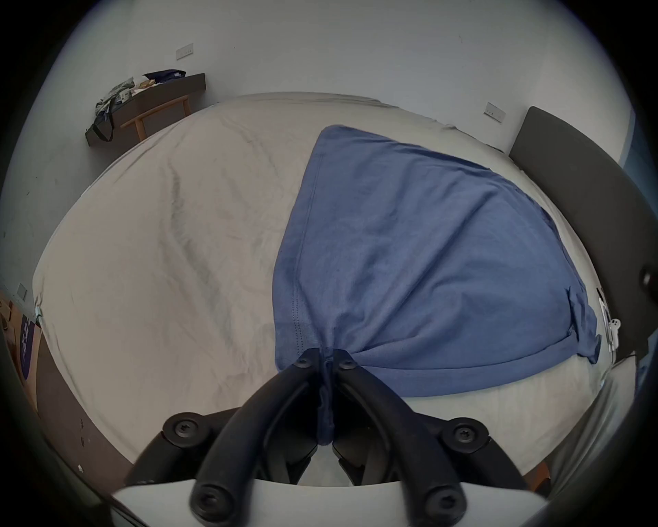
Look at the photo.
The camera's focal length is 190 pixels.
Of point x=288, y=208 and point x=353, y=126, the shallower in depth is point x=288, y=208.
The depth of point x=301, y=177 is 0.246m.
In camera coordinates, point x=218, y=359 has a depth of 0.114m.
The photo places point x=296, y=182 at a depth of 0.239m.
